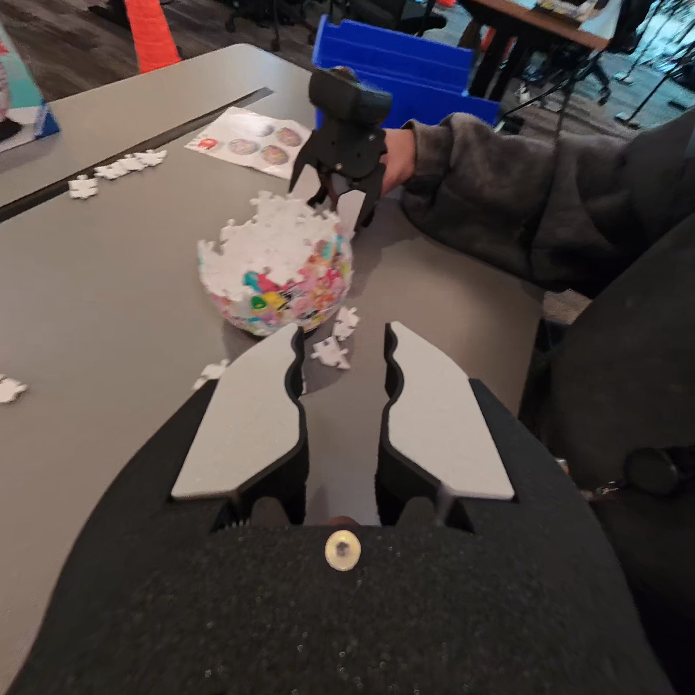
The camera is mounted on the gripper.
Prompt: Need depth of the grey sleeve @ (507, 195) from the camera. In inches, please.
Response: The camera is 13.9 inches from the grey sleeve @ (507, 195).

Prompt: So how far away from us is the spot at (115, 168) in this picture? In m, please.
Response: It's roughly 0.380 meters from the lens.

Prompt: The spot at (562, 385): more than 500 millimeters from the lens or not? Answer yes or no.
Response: No.

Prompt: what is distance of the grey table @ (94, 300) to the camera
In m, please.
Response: The depth is 0.287 meters.

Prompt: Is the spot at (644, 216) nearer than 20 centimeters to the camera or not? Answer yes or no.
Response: No.

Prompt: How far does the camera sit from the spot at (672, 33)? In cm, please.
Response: About 352.9 centimeters.

